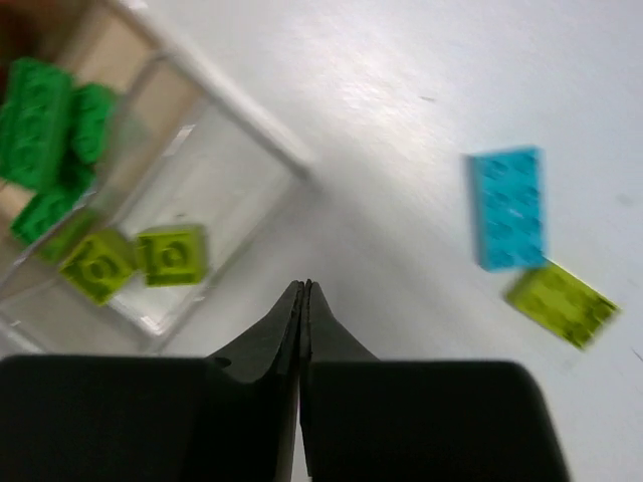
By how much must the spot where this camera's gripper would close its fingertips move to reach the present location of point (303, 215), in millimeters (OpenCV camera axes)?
(-4, -35, 85)

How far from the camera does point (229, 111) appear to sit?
224mm

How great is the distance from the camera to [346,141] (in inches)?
8.77

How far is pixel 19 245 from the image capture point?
0.830 feet

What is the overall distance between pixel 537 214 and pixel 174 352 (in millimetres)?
236

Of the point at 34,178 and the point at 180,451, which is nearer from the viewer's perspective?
the point at 180,451

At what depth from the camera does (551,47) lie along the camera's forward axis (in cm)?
20.3

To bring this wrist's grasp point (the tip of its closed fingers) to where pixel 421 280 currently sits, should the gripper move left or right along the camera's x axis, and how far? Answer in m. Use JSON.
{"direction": "right", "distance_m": 0.066}

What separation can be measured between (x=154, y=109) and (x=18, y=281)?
15.2cm

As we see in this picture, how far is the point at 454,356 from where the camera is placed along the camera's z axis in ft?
0.806

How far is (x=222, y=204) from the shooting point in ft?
0.777

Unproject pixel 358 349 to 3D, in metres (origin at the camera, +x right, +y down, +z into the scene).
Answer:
(0.008, 0.022, 0.085)

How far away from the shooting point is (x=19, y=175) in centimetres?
20.7

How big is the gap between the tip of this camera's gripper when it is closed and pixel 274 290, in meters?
0.101

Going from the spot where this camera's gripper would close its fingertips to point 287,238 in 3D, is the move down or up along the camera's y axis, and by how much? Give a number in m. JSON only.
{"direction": "up", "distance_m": 0.022}

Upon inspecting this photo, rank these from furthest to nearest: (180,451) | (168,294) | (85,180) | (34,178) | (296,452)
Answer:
(168,294), (85,180), (34,178), (296,452), (180,451)

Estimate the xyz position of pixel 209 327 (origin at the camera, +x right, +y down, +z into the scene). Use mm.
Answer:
(-73, 53, 257)

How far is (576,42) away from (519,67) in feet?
0.096

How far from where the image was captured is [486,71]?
0.683 ft

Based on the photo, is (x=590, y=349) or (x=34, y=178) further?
(x=590, y=349)

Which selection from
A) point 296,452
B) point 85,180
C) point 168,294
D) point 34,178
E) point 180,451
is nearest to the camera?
point 180,451

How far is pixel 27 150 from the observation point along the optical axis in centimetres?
20.4

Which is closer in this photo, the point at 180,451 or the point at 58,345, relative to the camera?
the point at 180,451

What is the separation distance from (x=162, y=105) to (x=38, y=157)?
69 mm

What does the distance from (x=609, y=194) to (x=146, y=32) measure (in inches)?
10.77

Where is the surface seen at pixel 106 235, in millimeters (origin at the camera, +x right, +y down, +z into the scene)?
(-127, -7, 231)

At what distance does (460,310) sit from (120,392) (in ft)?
0.760
